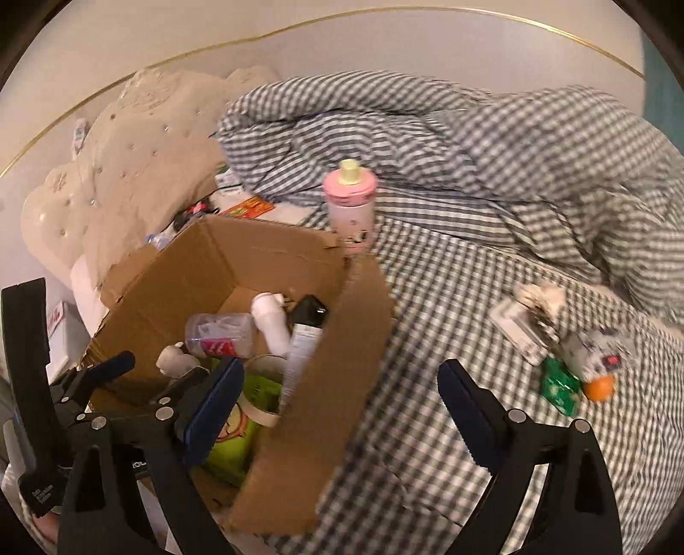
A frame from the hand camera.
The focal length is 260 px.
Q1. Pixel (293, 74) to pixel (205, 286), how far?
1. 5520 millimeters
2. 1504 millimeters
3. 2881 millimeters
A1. 2.

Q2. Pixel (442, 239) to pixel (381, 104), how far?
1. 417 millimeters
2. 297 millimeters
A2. 2.

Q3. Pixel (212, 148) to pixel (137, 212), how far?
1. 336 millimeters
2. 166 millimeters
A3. 1.

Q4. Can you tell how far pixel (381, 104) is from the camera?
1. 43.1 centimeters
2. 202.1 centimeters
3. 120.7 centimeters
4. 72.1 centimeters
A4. 1.

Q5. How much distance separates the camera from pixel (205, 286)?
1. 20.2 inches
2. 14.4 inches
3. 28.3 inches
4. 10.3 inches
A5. 2.

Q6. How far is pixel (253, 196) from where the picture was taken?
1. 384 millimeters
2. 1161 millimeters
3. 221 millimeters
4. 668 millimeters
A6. 4.

